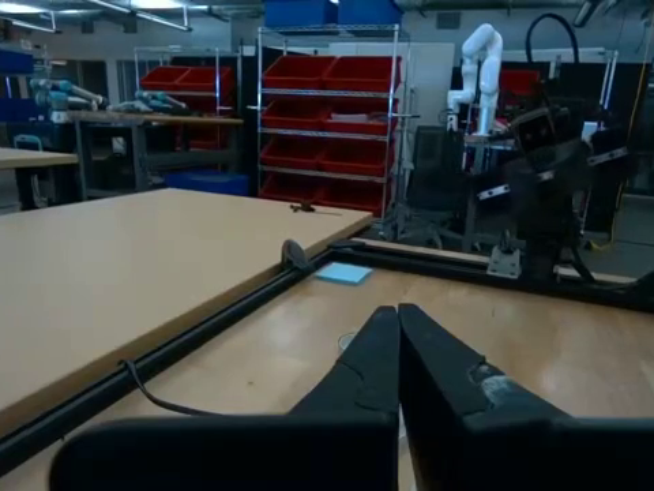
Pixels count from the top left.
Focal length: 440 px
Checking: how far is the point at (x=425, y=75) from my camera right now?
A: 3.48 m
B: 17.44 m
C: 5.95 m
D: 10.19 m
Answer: A
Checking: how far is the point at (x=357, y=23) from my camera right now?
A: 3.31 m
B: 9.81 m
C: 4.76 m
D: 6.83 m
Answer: A
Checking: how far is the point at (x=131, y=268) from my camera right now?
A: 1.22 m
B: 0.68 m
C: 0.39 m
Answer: B
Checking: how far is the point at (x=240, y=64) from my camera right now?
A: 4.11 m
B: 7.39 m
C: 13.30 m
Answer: A
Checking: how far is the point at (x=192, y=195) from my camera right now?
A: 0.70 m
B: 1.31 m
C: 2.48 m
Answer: B
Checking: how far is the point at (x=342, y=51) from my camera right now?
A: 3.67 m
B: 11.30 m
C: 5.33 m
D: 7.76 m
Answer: A
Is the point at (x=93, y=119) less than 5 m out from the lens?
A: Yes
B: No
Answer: A
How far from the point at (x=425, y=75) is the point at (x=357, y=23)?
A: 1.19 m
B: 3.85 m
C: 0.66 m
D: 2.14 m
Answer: C
